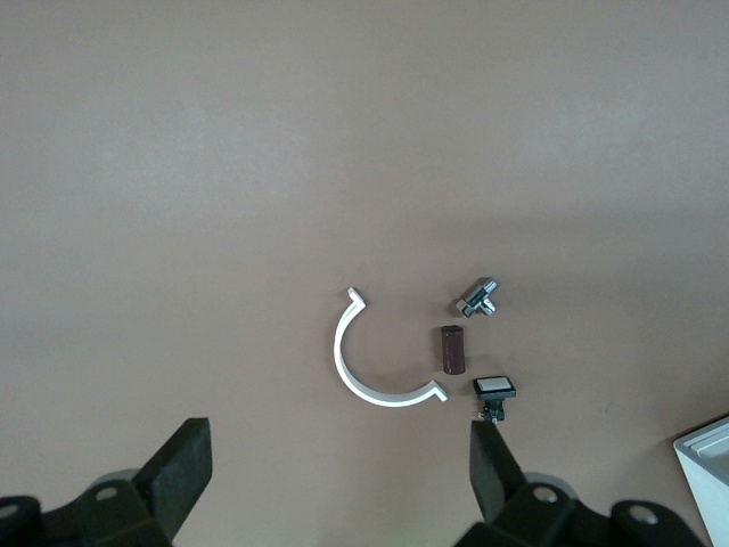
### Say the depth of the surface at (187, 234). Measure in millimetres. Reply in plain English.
From the viewpoint of this photo, the surface at (187, 234) is 568 millimetres away.

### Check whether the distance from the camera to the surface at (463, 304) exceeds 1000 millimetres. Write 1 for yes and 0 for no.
0

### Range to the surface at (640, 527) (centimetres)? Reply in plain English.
From the lens, the surface at (640, 527) is about 9.2 centimetres away.

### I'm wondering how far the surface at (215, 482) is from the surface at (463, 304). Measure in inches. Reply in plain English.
From the surface at (463, 304) to the surface at (215, 482) it is 17.3 inches.

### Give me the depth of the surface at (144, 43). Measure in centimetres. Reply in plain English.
The distance from the camera to the surface at (144, 43) is 52.1 centimetres.

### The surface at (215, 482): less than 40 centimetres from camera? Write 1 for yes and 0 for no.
0

